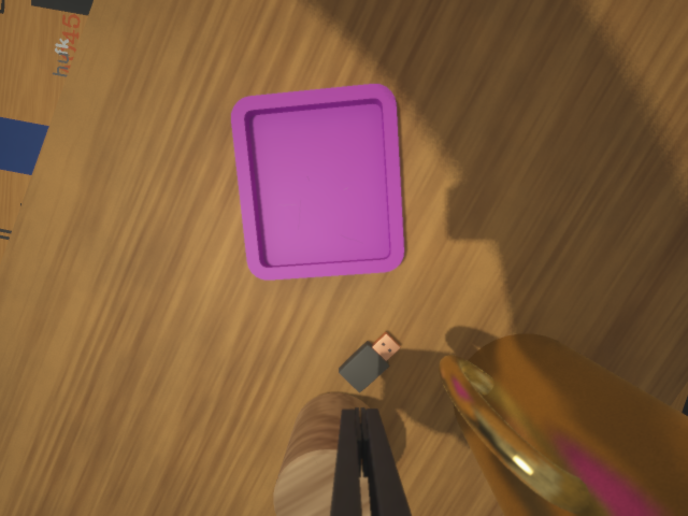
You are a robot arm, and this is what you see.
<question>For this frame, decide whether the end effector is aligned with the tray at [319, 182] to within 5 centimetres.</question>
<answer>Nope</answer>
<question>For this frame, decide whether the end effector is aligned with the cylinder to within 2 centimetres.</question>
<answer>Nope</answer>
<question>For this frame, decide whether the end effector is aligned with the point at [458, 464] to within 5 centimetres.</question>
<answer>Nope</answer>
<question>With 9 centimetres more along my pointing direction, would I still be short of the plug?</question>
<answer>Nope</answer>
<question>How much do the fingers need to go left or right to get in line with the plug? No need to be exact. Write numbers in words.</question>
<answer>Right: one centimetre</answer>
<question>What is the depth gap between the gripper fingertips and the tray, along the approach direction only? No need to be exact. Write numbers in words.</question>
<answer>Seven centimetres</answer>
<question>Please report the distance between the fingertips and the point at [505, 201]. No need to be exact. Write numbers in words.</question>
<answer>Fourteen centimetres</answer>
